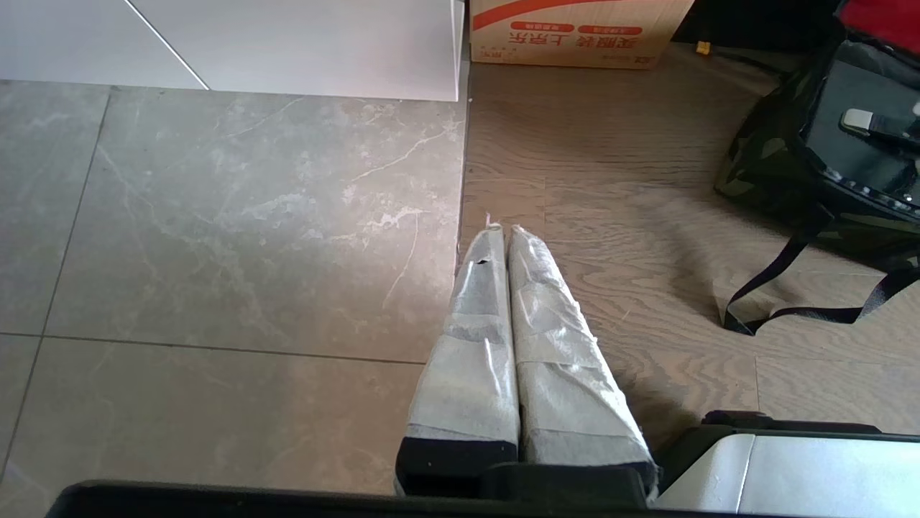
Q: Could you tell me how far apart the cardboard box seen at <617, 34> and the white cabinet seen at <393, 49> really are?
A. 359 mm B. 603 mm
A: A
